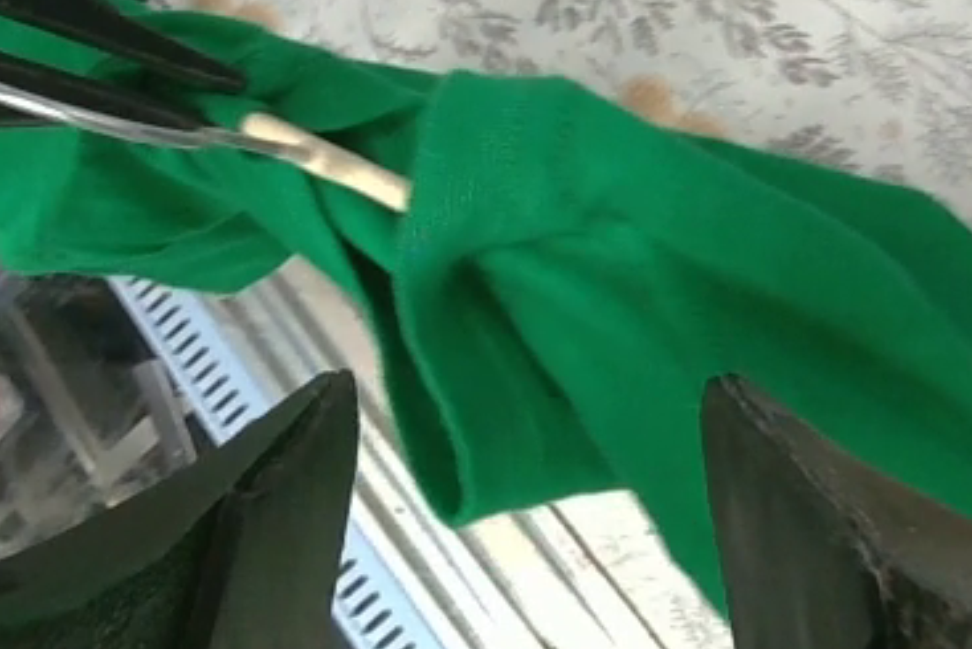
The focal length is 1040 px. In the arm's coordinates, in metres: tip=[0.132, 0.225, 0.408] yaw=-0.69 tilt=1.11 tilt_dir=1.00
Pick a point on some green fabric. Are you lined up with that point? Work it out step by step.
Green fabric: at (589, 260)
Spot straight below the gripper: (604, 400)
Gap right in the image ≈ 0.001 m
Gap up in the image ≈ 0.025 m
Image right, in the arm's axes = (cos(yaw), sin(yaw)) = (cos(-0.69), sin(-0.69)) = (0.771, -0.637)
Image up, in the arm's axes = (-sin(yaw), cos(yaw)) = (0.637, 0.771)
Move = gap right * image right + gap up * image up = 0.001 * (0.771, -0.637) + 0.025 * (0.637, 0.771) = (0.017, 0.019) m
New position = tip + move = (0.132, 0.225) + (0.017, 0.019) = (0.149, 0.244) m
Length of the move = sqrt(0.017^2 + 0.019^2) = 0.025 m
Lined up (within 0.02 m)? 0.025 >= 0.02, so no
